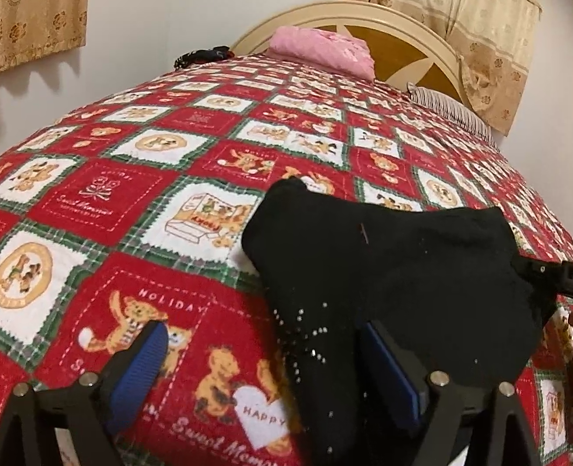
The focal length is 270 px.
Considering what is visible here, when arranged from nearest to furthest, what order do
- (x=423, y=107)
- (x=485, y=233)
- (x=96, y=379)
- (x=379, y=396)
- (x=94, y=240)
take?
(x=96, y=379)
(x=379, y=396)
(x=94, y=240)
(x=485, y=233)
(x=423, y=107)

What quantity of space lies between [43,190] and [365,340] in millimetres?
253

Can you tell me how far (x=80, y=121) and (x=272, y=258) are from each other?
35.7 cm

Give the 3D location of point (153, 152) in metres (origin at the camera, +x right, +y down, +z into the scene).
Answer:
(-0.124, -0.078, 0.224)

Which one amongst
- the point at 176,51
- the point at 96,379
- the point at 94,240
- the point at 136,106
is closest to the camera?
the point at 96,379

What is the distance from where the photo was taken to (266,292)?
0.118 metres

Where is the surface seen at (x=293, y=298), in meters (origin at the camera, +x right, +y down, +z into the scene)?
(0.003, 0.027, 0.111)

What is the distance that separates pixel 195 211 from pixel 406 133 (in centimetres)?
46.0

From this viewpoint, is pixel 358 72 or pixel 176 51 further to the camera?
pixel 176 51

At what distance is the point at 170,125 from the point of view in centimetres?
28.1

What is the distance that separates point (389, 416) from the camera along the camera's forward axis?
7.3 cm

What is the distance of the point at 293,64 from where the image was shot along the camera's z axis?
1064 mm

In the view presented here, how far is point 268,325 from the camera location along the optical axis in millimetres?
127

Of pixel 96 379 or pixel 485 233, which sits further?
pixel 485 233

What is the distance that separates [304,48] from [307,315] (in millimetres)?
1374

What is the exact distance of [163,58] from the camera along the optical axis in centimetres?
144.8

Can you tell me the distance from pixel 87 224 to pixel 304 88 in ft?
2.072

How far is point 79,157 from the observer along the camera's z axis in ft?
0.646

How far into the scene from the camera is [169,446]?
73 millimetres

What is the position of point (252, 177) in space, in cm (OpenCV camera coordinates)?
(-2.9, -4.8, 22.6)

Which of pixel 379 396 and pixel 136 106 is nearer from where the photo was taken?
pixel 379 396

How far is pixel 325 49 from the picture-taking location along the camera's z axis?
1098 millimetres

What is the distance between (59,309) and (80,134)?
0.249 meters
